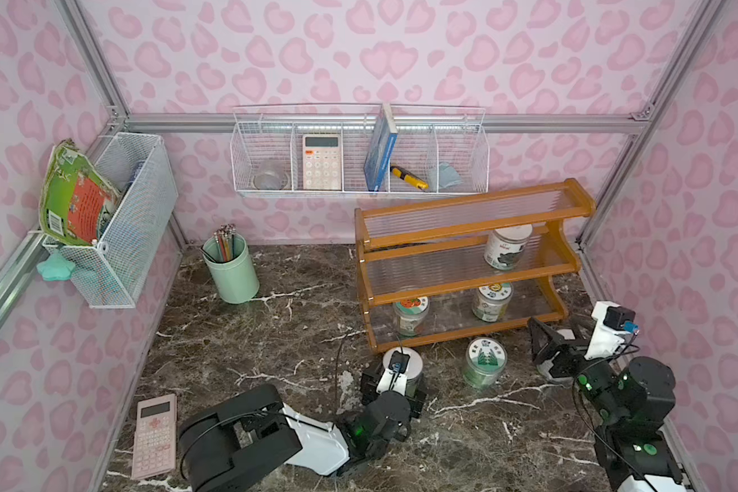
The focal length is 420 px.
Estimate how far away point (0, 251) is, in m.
0.667
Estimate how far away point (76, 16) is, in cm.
78.6
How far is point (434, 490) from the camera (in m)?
0.809
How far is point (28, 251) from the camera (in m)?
0.678
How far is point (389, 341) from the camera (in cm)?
102.6
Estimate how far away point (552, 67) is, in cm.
90.3
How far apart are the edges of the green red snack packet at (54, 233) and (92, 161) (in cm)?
16.6
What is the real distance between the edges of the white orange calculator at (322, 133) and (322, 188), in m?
0.125
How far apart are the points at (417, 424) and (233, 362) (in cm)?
44.5
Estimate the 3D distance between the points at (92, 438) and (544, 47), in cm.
124.1
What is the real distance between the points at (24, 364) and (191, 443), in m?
0.452
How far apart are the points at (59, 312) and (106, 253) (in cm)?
19.3
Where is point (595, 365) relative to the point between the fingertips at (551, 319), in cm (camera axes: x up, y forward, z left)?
-6.1, -9.9, -2.4
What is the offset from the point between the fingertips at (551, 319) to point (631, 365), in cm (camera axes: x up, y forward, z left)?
-4.4, -18.3, -2.7
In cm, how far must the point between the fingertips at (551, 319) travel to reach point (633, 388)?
20.8
